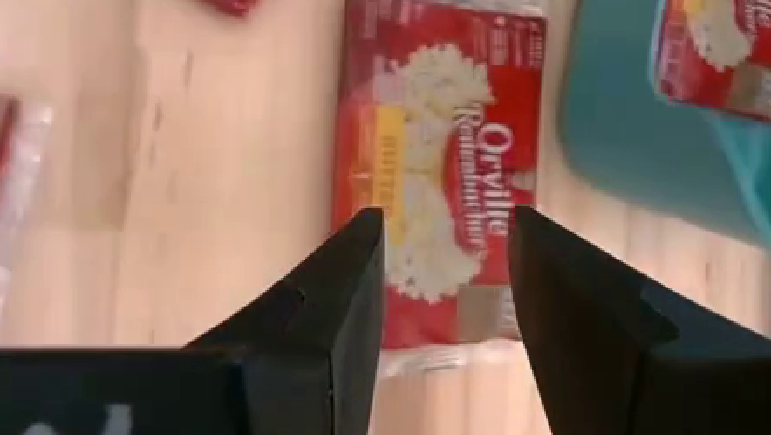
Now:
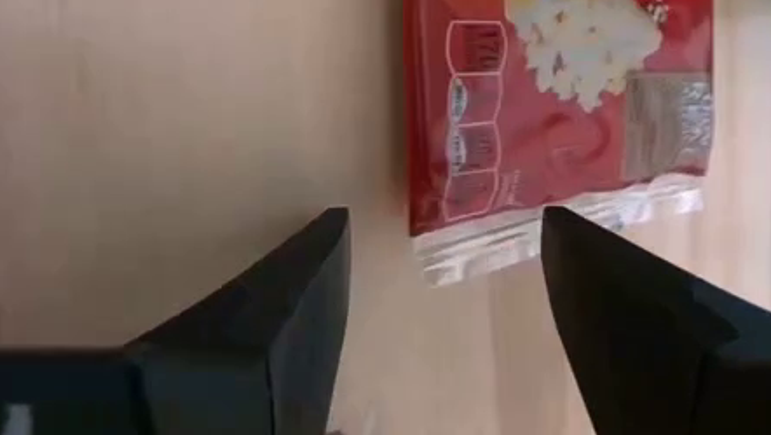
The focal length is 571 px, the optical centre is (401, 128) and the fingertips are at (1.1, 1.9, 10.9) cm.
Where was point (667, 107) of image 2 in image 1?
[488, 304]
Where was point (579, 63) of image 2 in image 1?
[424, 281]
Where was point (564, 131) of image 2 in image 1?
[416, 314]
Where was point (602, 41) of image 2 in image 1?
[439, 269]
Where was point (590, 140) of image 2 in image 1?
[434, 319]
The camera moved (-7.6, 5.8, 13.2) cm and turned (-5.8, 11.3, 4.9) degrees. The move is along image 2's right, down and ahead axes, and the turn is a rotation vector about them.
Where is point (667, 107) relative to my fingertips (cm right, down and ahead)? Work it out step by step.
Same point in image 1: (488, 304)
Lens distortion: small
With the camera's turn undone = (488, 304) rotated by (5.8, -11.3, -4.9) degrees = (386, 238)
Parallax in x = 386 - 667 = -281 px
Pixels from centre = 386 - 401 = -15 px
Depth = (focal length * move right - pixels from centre * move ahead) / parallax = (571 * (-7.6) - (-15) * 13.2) / (-281) = (-4339.6 - (-198)) / (-281) = -4141.6 / (-281) = 14.7 cm
Right of the camera = (x - centre x) * depth / focal length = (667 - 401) * 14.7 / 571 = 6.8 cm
Down from the camera = (y - centre y) * depth / focal length = (107 - 128) * 14.7 / 571 = -0.5 cm
Offset = (right, down, depth) - fingertips = (6.8, -0.5, 14.7) - (1.1, 1.9, 10.9) = (5.7, -2.4, 3.8) cm
Between the fingers? no
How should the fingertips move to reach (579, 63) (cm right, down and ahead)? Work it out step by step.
Same point in image 1: (424, 281)
Lens distortion: small
With the camera's turn undone = (424, 281) rotated by (5.8, -11.3, -4.9) degrees = (322, 224)
Parallax in x = 322 - 579 = -257 px
Pixels from centre = 322 - 401 = -79 px
Depth = (focal length * move right - pixels from centre * move ahead) / parallax = (571 * (-7.6) - (-79) * 13.2) / (-257) = (-4339.6 - (-1042.8)) / (-257) = -3296.8 / (-257) = 12.8 cm
Right of the camera = (x - centre x) * depth / focal length = (579 - 401) * 12.8 / 571 = 4.0 cm
Down from the camera = (y - centre y) * depth / focal length = (63 - 128) * 12.8 / 571 = -1.5 cm
Offset = (right, down, depth) - fingertips = (4.0, -1.5, 12.8) - (1.1, 1.9, 10.9) = (2.9, -3.4, 1.9) cm
Between the fingers? no
